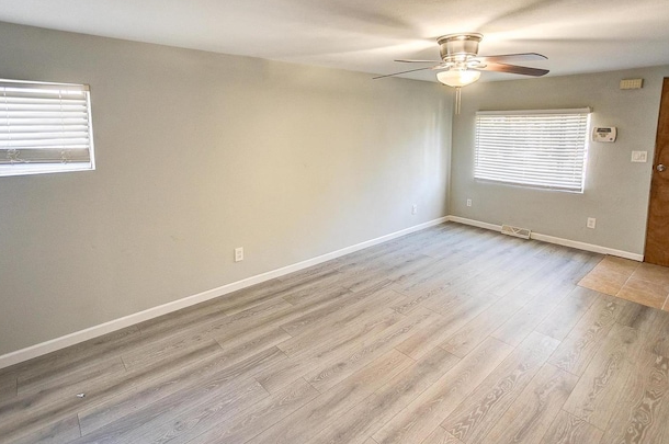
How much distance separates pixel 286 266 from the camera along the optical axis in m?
4.03

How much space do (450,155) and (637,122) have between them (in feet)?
7.81

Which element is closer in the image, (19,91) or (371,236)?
(19,91)

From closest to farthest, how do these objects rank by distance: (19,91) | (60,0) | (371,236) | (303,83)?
1. (60,0)
2. (19,91)
3. (303,83)
4. (371,236)

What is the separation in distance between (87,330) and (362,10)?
291 cm

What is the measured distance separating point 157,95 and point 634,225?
16.8 feet

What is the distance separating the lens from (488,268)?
4.13 metres

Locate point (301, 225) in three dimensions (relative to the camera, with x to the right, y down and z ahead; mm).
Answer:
(-365, 37, 4079)

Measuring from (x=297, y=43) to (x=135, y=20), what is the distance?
1.09 m

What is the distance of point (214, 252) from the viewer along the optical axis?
343 centimetres

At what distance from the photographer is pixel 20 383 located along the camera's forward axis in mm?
2343

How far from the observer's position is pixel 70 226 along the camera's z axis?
265 cm

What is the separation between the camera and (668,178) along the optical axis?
3.97 metres

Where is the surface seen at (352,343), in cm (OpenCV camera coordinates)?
(13, 90, 274)

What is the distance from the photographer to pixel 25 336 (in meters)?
2.56

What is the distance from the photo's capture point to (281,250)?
155 inches

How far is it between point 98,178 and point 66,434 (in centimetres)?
164

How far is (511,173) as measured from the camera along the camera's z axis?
17.3 feet

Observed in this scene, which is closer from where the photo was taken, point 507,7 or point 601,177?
point 507,7

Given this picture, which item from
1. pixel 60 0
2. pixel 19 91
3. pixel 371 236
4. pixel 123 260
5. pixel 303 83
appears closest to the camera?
pixel 60 0

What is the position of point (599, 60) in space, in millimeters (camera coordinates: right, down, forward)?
(2557, -1555, 3556)

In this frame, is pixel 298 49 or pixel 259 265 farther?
pixel 259 265

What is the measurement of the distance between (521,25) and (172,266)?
314 cm
